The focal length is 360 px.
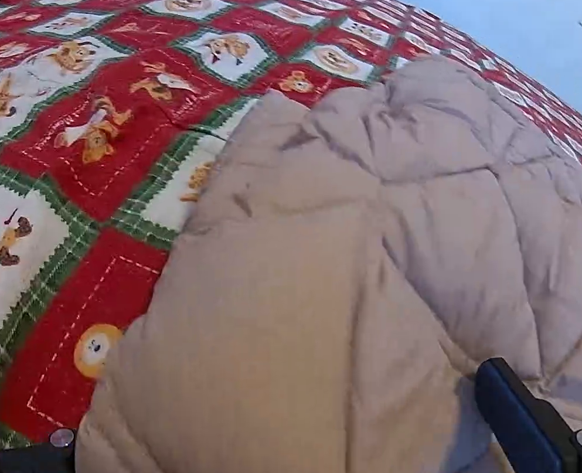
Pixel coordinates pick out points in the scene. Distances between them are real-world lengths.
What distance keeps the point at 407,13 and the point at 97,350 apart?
1.021 meters

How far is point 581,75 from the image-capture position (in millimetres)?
1453

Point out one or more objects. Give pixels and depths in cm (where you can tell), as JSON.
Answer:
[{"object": "large beige quilted puffer coat", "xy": [380, 274]}, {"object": "red patchwork bedspread", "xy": [28, 133], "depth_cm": 15.6}]

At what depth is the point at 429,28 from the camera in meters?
0.758

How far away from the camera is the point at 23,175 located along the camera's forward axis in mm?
139

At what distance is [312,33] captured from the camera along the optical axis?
38.2 centimetres

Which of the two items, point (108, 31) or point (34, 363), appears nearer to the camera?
point (34, 363)

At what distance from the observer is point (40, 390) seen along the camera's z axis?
0.302 feet

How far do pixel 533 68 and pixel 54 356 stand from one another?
90.99 inches

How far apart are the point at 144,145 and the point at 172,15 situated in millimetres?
231

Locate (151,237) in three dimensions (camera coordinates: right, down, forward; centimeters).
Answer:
(-6.0, 0.0, 14.8)

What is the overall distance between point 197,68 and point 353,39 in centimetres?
26.8

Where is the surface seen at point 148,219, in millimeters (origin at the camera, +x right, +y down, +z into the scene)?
(-64, -8, 152)

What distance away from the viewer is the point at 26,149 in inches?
5.83

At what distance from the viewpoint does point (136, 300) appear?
0.127 meters

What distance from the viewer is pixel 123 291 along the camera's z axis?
12.8 centimetres

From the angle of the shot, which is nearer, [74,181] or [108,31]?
[74,181]

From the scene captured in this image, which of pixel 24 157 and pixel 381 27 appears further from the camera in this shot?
pixel 381 27
